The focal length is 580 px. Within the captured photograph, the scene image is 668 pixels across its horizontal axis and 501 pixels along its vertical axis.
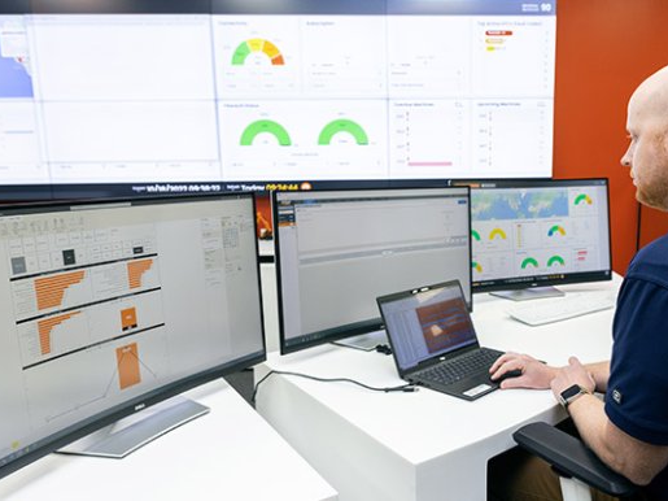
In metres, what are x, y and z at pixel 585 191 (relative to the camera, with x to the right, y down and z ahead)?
(0.88, -0.21, 1.92)

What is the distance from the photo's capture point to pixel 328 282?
4.82ft

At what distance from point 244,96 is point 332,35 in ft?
2.13

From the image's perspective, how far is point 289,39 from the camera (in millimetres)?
3542

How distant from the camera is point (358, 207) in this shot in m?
1.49

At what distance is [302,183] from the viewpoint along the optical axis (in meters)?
3.74

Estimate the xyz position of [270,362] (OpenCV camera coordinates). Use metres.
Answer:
(-0.15, 0.27, 1.45)

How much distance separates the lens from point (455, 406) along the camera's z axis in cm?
112

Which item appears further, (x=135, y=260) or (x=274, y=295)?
(x=274, y=295)

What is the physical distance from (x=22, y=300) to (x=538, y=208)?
1498mm

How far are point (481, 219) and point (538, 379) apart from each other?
2.51ft

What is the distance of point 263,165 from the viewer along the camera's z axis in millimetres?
3725

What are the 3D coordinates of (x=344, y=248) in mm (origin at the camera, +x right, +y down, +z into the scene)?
(31, -5, 1482)

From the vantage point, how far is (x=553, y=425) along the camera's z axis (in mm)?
1131

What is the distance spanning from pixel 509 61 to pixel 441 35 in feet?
1.46

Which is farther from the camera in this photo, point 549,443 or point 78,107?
point 78,107

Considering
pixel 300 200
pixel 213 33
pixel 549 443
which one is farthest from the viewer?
pixel 213 33

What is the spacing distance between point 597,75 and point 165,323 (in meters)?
3.40

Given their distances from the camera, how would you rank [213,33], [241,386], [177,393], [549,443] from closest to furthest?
[549,443] → [177,393] → [241,386] → [213,33]

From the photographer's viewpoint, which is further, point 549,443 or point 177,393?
point 177,393

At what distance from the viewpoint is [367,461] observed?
1.06 m

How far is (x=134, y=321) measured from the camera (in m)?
1.12

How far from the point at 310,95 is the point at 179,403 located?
2.67 metres
